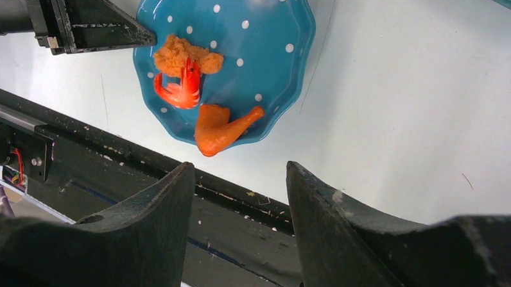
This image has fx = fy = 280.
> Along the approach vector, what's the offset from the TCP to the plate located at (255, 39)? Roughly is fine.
Around 155 millimetres to go.
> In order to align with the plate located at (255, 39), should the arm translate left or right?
Looks like right.
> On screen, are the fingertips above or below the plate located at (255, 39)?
The fingertips appear below the plate located at (255, 39) in the photo.
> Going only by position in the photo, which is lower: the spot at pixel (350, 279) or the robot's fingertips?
The spot at pixel (350, 279) is lower in the photo.
